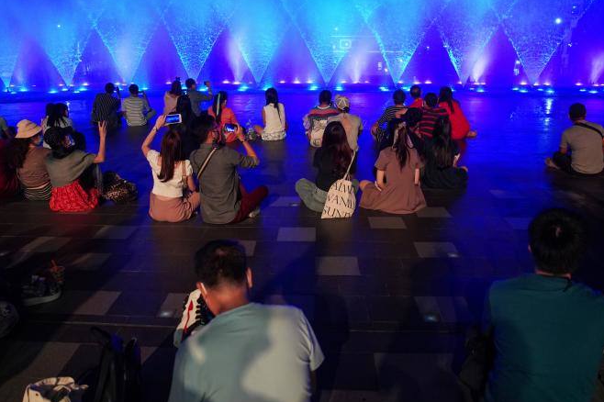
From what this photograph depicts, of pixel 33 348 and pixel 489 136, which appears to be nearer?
pixel 33 348

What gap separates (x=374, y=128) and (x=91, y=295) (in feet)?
24.8

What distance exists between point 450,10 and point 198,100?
22.4m

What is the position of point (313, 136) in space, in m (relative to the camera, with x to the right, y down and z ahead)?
(0.26, -1.49, 9.82)

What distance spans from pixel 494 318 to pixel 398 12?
30.4 meters

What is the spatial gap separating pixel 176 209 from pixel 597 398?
15.8 feet

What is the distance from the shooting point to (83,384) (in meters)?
2.76

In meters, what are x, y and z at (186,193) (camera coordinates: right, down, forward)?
(-1.65, -0.11, 6.08)

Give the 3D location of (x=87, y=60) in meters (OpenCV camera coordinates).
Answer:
(-17.00, -11.18, 33.29)

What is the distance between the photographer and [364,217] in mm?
6061

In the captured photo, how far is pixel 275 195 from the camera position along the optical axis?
7.00 metres

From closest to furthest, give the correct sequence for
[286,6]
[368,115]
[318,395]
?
[318,395]
[368,115]
[286,6]

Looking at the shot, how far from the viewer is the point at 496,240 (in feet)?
17.2

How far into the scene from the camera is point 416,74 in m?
35.5

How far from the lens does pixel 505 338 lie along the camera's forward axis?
7.53 ft

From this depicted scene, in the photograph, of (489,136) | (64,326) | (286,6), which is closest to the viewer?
(64,326)

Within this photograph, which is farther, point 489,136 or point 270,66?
point 270,66

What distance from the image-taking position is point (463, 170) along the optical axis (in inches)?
286

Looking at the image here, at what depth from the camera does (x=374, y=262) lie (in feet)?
15.5

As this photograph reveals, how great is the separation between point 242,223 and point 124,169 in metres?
4.04

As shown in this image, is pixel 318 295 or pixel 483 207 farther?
pixel 483 207

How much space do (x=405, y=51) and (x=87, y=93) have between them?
21.4 metres

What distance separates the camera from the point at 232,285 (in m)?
1.97
